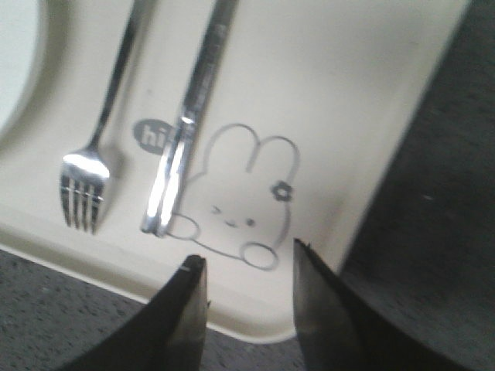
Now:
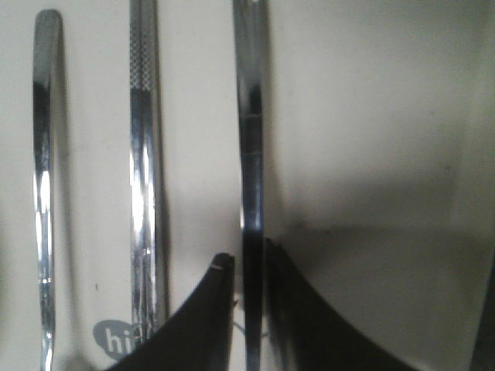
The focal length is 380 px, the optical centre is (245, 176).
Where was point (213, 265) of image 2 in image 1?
on the gripper
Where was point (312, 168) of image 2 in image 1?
[329, 31]
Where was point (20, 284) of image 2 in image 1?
[77, 81]
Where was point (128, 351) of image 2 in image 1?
[159, 144]
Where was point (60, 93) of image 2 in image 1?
out of view
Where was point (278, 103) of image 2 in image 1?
out of view
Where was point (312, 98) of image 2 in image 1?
out of view
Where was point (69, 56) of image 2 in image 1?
out of view
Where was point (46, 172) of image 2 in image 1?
out of view
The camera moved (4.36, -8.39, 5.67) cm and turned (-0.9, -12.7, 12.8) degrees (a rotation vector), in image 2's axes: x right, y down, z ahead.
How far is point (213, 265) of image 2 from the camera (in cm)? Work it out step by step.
Match in image 1: it moves with the camera, so can't triangulate
Depth by eye ~ 10.4 cm
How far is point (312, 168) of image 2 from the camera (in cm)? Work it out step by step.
Match in image 1: (329, 31)
Lens distortion: small
Without the rotation = (329, 31) rotated by (0.9, 12.7, -12.8) degrees = (385, -12)
Shift in y = -12 - 168 = -180 px
Pixels from centre = -12 - 176 = -188 px
Depth = (focal length * move down - pixels from centre * move ahead) / shift = (380 * (-8.39) - (-188) * 5.67) / (-180) = (-3188.2 - (-1065.96)) / (-180) = -2122.24 / (-180) = 11.8 cm
